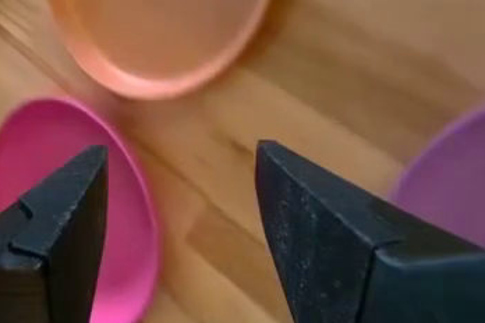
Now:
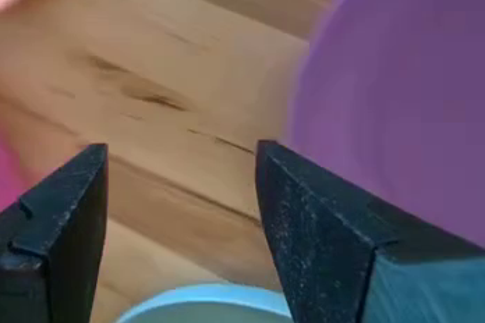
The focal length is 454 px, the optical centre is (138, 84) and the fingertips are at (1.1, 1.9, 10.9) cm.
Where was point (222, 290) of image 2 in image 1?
out of view
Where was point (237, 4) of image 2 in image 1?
[353, 127]
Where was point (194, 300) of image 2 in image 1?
out of view
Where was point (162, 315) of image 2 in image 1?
out of view
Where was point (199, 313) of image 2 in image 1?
out of view
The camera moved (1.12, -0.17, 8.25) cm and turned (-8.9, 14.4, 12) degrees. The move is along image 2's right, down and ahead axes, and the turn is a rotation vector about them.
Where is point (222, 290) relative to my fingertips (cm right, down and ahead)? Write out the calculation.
In image 1: out of view, so can't triangulate
Depth by eye ≈ 22.7 cm
Right of the camera = (x - centre x) · depth / focal length = (222 - 138) · 22.7 / 454 = 4.2 cm
Down from the camera = (y - centre y) · depth / focal length = (290 - 84) · 22.7 / 454 = 10.3 cm
Offset = (right, down, depth) - fingertips = (4.2, 10.3, 22.7) - (1.1, 1.9, 10.9) = (3.1, 8.4, 11.8) cm
If I closed now, would that point be between the fingertips? no
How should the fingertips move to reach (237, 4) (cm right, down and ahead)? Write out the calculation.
In image 1: (353, 127)
Lens distortion: small
With the camera's turn undone = (353, 127) rotated by (8.9, -14.4, -12) degrees = (224, 25)
Parallax in y = 25 - 4 = 21 px
Pixels from centre = 25 - 84 = -59 px
Depth = (focal length · move down - pixels from centre · move ahead) / parallax = (454 · (-0.17) - (-59) · 8.25) / 21 = (-77.18 - (-486.75)) / 21 = 409.57 / 21 = 19.5 cm
Right of the camera = (x - centre x) · depth / focal length = (237 - 138) · 19.5 / 454 = 4.3 cm
Down from the camera = (y - centre y) · depth / focal length = (4 - 84) · 19.5 / 454 = -3.4 cm
Offset = (right, down, depth) - fingertips = (4.3, -3.4, 19.5) - (1.1, 1.9, 10.9) = (3.2, -5.3, 8.6) cm
If I closed now, would that point be between the fingertips? no
